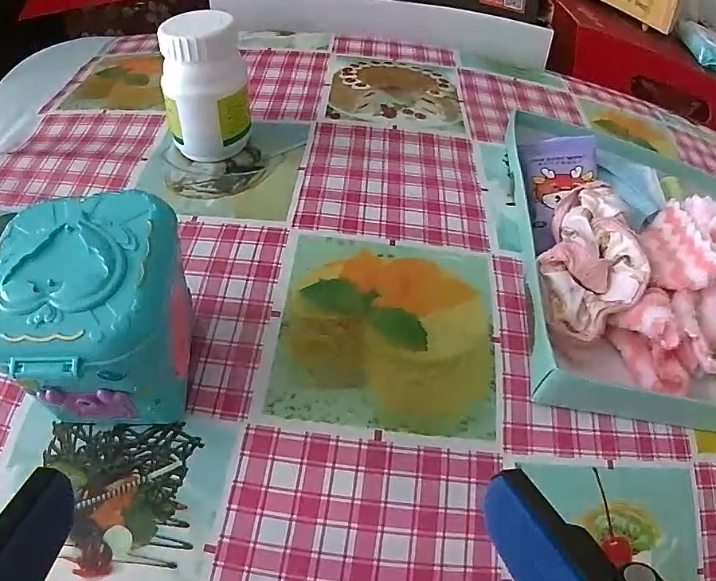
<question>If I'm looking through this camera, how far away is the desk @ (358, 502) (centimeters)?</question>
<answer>Around 19.6 cm.</answer>
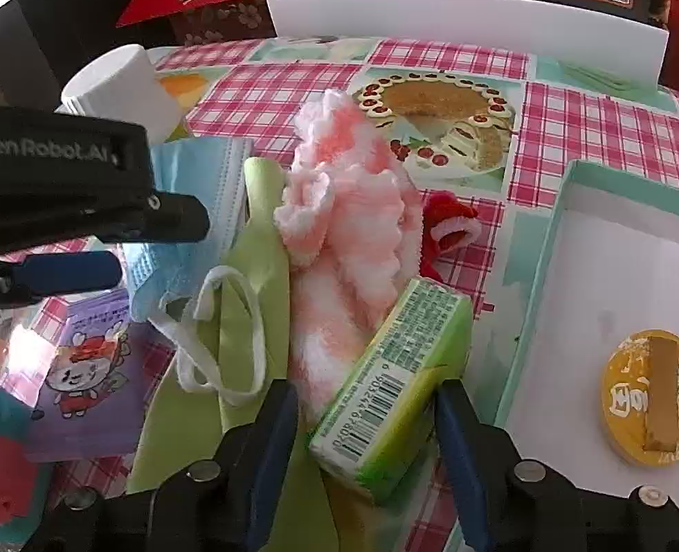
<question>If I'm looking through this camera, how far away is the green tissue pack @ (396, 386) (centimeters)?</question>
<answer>Around 10.9 cm.</answer>
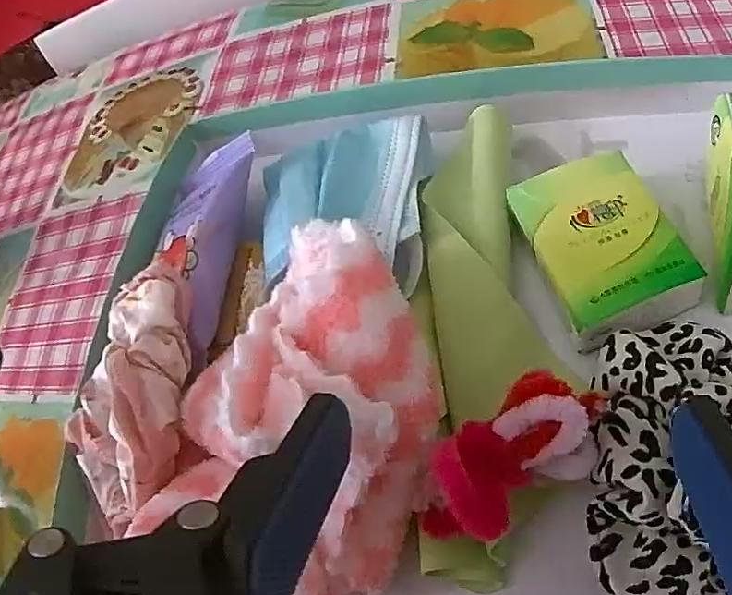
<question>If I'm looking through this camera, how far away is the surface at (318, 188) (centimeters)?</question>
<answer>Around 21.4 cm.</answer>
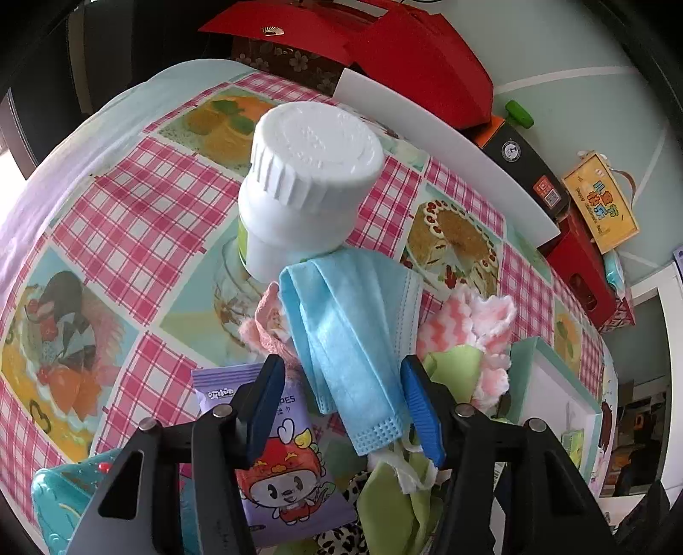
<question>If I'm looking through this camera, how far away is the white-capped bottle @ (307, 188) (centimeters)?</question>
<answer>Around 7.8 cm.</answer>
